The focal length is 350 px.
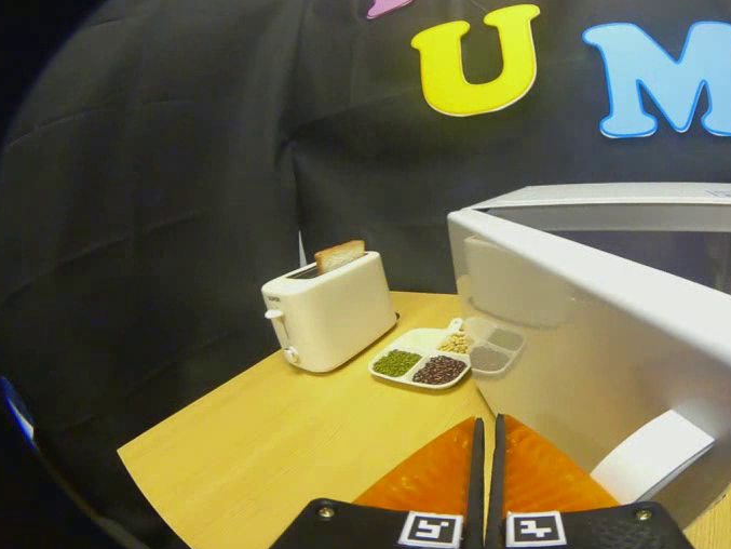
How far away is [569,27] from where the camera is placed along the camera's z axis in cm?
45.1

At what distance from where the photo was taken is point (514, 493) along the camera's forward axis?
0.077 metres

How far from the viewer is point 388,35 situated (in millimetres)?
723

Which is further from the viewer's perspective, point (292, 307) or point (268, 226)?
point (268, 226)

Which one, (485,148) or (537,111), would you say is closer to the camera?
(537,111)

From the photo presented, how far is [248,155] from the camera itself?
0.886 meters

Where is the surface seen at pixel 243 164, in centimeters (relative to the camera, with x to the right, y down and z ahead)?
(-35.4, -32.3, 88.1)

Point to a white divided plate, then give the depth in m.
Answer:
[434, 359], 0.490 m

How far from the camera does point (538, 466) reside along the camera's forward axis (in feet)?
0.289

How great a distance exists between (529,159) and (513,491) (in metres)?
0.682

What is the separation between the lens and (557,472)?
3.20 inches

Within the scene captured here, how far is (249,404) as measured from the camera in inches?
19.51

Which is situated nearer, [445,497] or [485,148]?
[445,497]

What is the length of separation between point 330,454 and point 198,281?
644mm

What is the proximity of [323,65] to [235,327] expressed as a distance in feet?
2.769

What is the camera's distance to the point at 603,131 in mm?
492

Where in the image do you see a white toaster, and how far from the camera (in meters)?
(328, 319), 0.530 meters

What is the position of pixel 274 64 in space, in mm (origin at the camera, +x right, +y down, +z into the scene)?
(-347, -692, 864)

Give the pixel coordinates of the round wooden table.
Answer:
[272, 451]

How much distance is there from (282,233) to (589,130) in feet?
2.671
